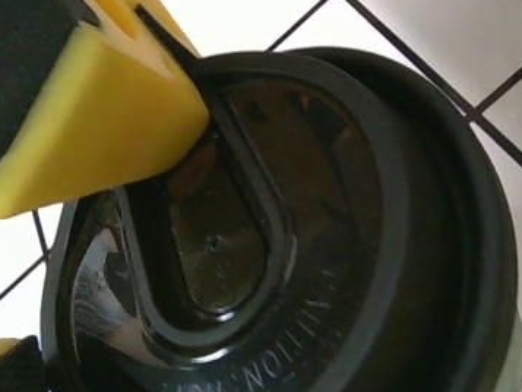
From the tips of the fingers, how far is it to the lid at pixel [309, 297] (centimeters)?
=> roughly 1.9 cm
